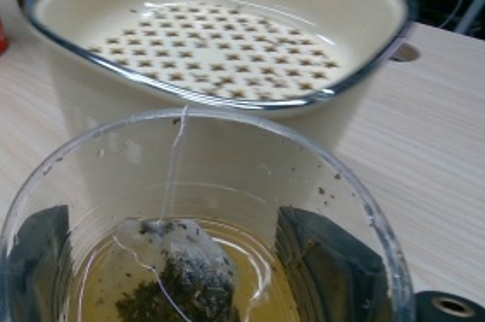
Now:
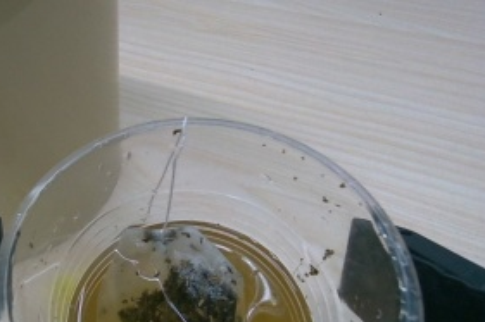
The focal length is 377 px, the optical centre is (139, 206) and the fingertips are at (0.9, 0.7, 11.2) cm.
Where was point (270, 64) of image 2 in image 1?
[436, 145]
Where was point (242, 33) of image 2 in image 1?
[408, 107]
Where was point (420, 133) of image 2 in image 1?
out of view
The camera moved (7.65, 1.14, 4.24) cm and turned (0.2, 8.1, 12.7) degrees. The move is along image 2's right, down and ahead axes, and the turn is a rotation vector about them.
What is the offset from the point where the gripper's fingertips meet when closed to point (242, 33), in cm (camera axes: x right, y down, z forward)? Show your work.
Match in image 1: (408, 107)
Lens distortion: small
With the camera's turn undone = (408, 107) rotated by (-0.2, -8.1, -12.7) degrees = (310, 70)
Disparity in x = 310 - 242 = 68 px
Pixels from centre = 310 - 139 = 171 px
Depth = (focal length × move right - pixels from centre × move ahead) / disparity = (377 × 7.65 - 171 × 4.24) / 68 = (2884.05 - 725.04) / 68 = 2159.01 / 68 = 31.8 cm
Right of the camera ≈ 8.8 cm
Down from the camera ≈ -14.7 cm
From the fingertips = (right, down, depth) - fingertips = (8.8, -14.7, 31.8) - (0.9, 0.7, 11.2) = (7.9, -15.4, 20.6) cm
Would the fingertips close on that exact spot? no
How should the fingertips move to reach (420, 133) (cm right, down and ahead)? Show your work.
Match in image 1: out of view, so can't triangulate
Estimated depth ≈ 22.4 cm
Right of the camera ≈ 16.9 cm
Down from the camera ≈ -4.4 cm
From the fingertips = (right, down, depth) - fingertips = (16.9, -4.4, 22.4) - (0.9, 0.7, 11.2) = (16.0, -5.1, 11.2) cm
Would the fingertips close on that exact spot? no
